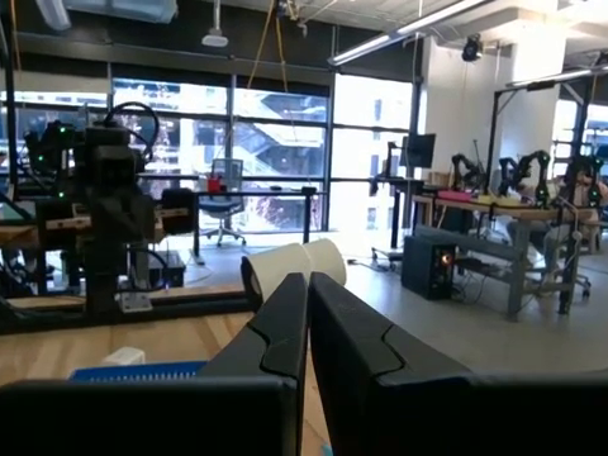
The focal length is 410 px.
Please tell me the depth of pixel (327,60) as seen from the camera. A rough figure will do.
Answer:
4.8 m
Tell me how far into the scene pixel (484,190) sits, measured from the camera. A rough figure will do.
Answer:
3.7 m
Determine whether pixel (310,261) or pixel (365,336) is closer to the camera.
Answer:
pixel (365,336)
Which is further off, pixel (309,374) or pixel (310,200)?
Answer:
pixel (310,200)
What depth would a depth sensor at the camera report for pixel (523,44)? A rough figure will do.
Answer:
4.5 m
